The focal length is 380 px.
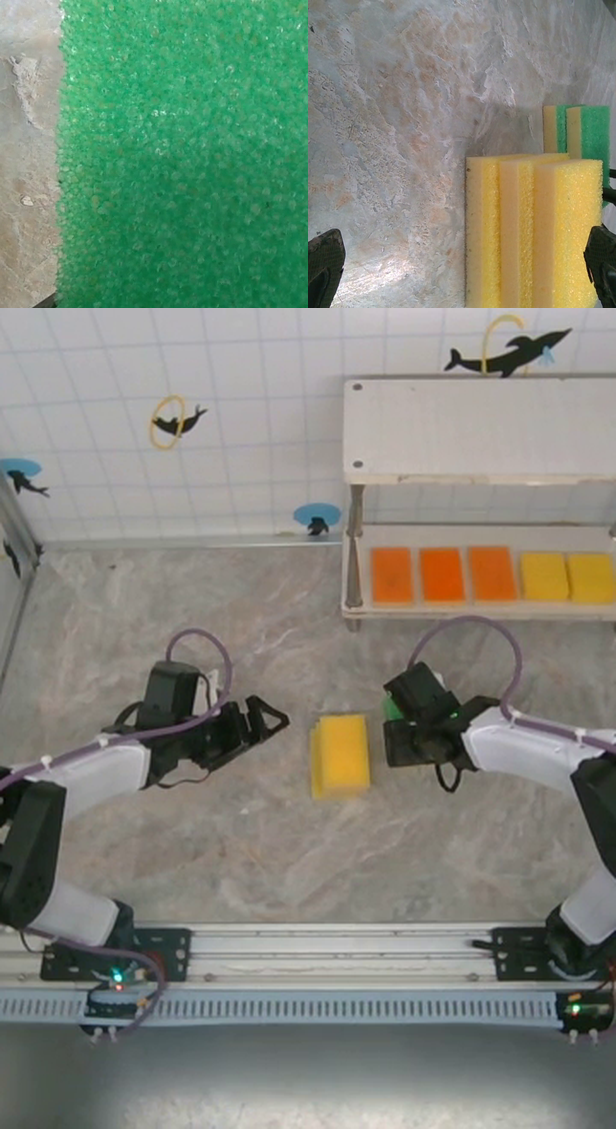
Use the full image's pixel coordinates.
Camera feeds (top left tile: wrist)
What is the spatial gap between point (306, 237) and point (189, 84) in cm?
4.0

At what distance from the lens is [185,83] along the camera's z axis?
0.081 metres

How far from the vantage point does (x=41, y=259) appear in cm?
12.6

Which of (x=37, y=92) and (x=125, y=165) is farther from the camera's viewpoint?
(x=37, y=92)

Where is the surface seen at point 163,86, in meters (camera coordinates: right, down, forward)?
(0.002, -0.015, 0.082)

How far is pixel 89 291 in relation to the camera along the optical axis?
8.2 centimetres

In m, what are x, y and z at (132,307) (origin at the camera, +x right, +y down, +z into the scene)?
(-0.005, 0.033, 0.080)

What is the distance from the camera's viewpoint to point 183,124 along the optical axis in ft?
0.264

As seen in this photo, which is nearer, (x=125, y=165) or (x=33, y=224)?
(x=125, y=165)

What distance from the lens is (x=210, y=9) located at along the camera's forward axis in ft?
0.262

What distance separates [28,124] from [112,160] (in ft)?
0.190

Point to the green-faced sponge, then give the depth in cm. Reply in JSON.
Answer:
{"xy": [214, 189], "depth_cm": 7.7}

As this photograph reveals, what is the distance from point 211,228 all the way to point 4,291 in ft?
0.276

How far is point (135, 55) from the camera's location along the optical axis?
0.276 feet

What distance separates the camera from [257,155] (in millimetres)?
74

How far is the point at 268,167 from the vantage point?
0.241 feet
